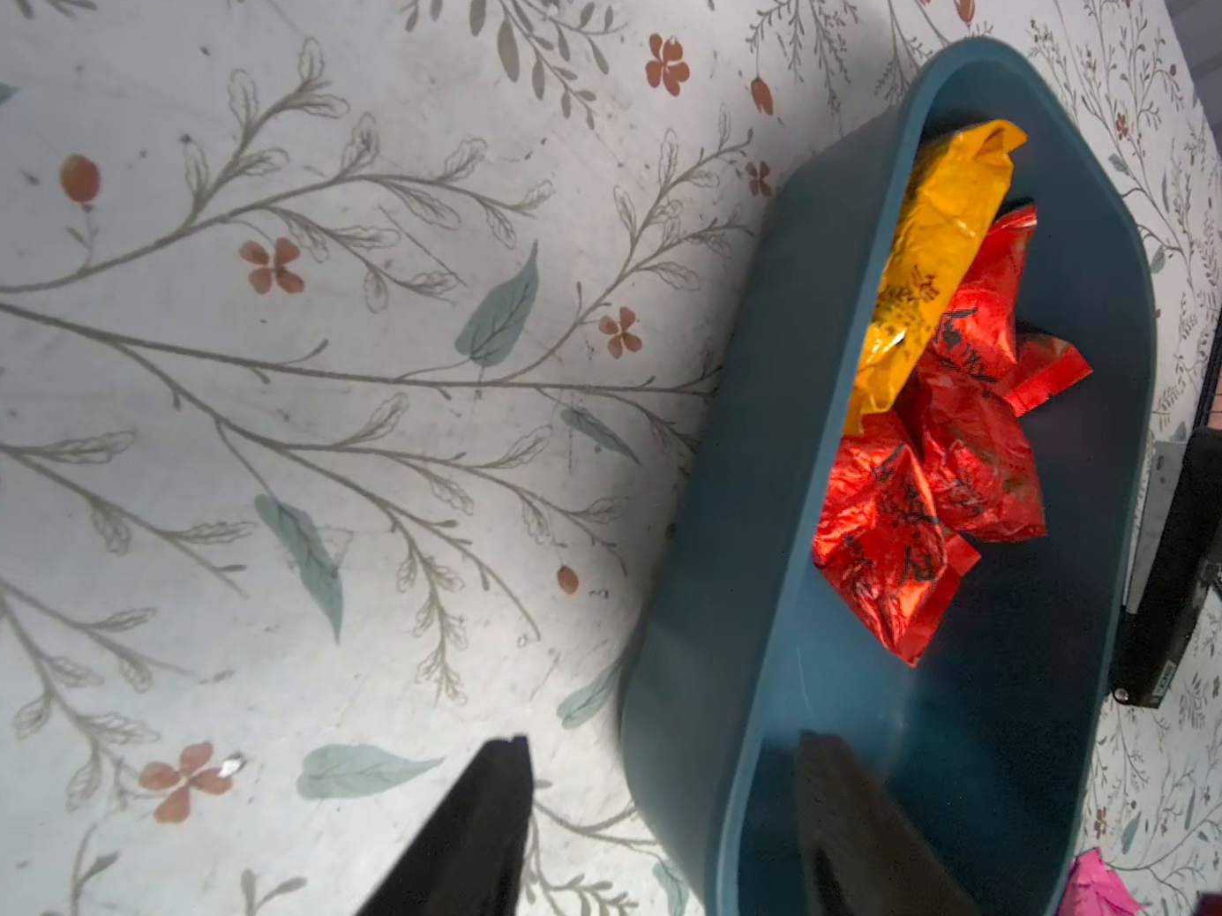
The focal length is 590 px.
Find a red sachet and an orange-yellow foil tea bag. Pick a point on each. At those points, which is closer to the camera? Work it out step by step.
Red sachet: at (895, 561), depth ≈ 19.3 cm
Orange-yellow foil tea bag: at (959, 179), depth ≈ 16.3 cm
Compare the depths: 16.3 < 19.3
Answer: orange-yellow foil tea bag
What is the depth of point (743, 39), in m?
0.199
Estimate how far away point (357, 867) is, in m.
0.142
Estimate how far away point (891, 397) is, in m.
0.154
